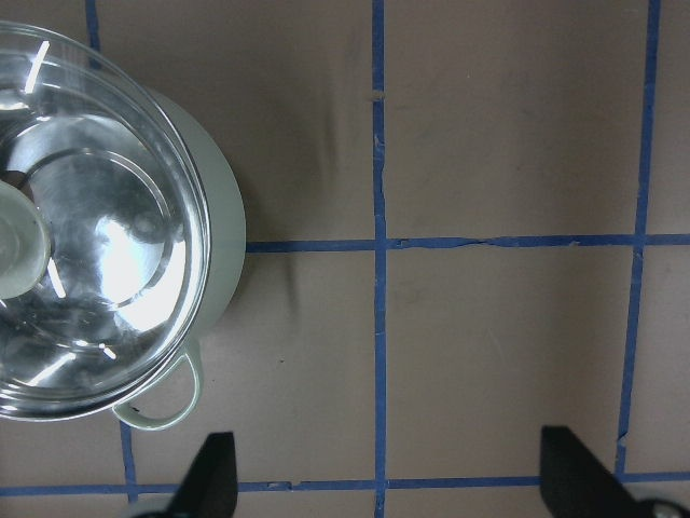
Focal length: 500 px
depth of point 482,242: 45.3 cm
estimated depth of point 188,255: 33.5 cm
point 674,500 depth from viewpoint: 49.5 cm
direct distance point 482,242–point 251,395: 25.9 cm
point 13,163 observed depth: 38.9 cm
